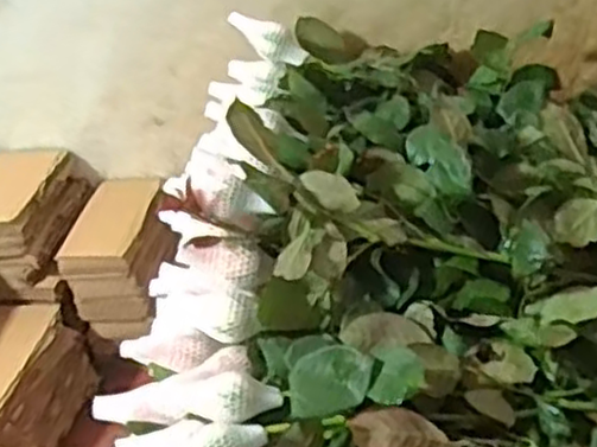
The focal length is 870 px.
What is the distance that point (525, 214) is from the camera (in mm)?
623

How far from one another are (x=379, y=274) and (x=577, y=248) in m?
0.145

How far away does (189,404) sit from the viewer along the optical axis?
603mm

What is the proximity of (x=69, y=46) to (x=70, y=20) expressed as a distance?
32 millimetres

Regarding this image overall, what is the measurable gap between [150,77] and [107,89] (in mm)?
61

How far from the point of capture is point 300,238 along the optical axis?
60.2 centimetres

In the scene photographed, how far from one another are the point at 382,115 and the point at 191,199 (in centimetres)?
19.1

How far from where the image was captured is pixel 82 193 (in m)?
1.046

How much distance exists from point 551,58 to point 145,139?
47.1cm

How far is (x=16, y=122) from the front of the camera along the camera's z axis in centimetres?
103.4

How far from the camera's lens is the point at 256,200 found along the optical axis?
1.987ft

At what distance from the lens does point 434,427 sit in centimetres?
55.3

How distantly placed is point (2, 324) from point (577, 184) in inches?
24.62

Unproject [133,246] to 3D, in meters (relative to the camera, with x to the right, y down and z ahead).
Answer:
(-0.181, 0.024, 0.959)

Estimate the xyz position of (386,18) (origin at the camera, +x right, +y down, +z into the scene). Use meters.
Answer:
(0.087, -0.204, 0.845)

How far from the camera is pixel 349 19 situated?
0.853 metres

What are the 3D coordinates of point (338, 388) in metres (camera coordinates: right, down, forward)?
(0.025, 0.101, 0.541)

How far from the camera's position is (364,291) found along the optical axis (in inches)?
24.05
